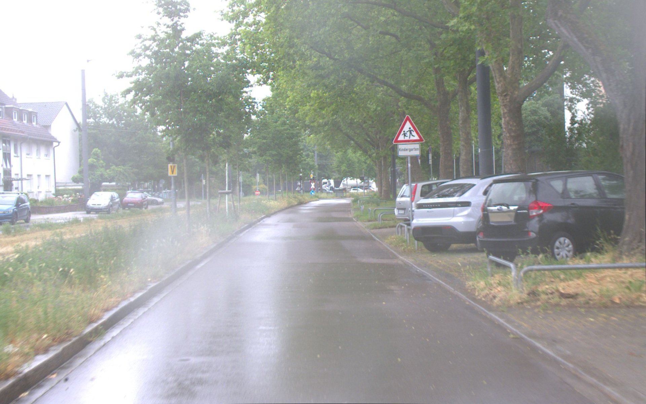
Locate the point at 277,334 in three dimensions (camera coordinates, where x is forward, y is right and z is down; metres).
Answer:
(12.12, -0.45, 1.42)

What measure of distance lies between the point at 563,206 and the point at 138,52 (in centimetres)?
1650

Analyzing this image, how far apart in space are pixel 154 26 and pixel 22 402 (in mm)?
24417

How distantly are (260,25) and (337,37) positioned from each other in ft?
16.3

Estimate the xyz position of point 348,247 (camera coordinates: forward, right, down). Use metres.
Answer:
(30.67, 0.74, 1.32)

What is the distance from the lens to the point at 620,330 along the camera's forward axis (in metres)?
11.3

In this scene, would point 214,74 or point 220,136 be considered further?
point 220,136

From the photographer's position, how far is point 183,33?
31410 mm

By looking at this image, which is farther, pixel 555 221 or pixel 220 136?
pixel 220 136

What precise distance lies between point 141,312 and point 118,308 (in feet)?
2.56

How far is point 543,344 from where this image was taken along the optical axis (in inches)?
431

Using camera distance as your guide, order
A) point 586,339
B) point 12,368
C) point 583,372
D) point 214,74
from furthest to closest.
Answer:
point 214,74
point 586,339
point 583,372
point 12,368

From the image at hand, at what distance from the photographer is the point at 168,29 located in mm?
31816

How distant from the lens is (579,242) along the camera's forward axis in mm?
18892

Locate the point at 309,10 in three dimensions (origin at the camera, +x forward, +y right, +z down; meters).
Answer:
(38.05, -0.38, -6.14)

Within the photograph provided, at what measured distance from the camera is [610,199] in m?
19.3

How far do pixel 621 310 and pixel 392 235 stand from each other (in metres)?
20.7

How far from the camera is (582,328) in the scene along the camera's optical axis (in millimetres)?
11724

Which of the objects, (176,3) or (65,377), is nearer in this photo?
(65,377)

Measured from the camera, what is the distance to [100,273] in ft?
51.1

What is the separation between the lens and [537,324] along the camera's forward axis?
40.6 ft

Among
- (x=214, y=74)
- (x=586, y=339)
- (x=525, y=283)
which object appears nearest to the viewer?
(x=586, y=339)

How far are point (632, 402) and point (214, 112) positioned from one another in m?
24.8
